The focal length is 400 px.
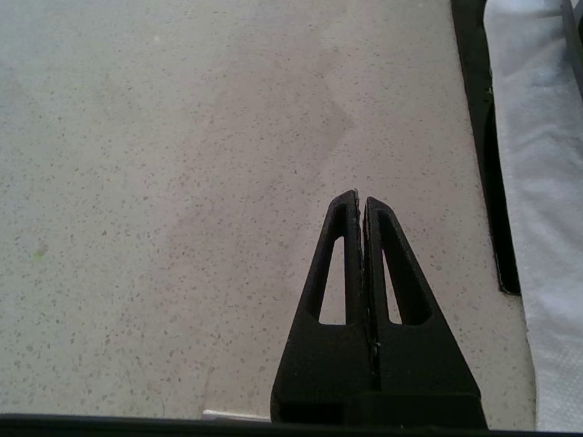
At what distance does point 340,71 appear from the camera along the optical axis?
1.428ft

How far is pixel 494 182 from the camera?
343 mm

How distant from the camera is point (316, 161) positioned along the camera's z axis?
0.36 metres

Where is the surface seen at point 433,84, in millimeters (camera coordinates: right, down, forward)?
(155, -146, 420)

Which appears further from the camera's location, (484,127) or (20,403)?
(484,127)

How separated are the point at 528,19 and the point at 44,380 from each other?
1.922 ft

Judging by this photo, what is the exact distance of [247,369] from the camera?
269 millimetres

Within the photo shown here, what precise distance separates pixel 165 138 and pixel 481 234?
299 millimetres

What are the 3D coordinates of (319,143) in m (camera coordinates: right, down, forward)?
(0.027, -0.072, 0.377)

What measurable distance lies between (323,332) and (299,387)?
0.01m

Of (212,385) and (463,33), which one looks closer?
(212,385)

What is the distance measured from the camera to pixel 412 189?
0.35m

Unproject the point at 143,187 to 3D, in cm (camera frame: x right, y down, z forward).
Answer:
(-12.8, -2.6, 35.0)

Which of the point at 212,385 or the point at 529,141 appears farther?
the point at 529,141

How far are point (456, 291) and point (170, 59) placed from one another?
380 millimetres

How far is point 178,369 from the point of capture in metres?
0.27

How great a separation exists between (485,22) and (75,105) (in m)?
0.47

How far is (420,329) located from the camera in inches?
3.22

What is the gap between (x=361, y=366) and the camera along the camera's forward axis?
75 millimetres

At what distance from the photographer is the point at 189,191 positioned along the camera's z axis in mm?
347

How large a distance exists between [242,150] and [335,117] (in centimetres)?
10.0
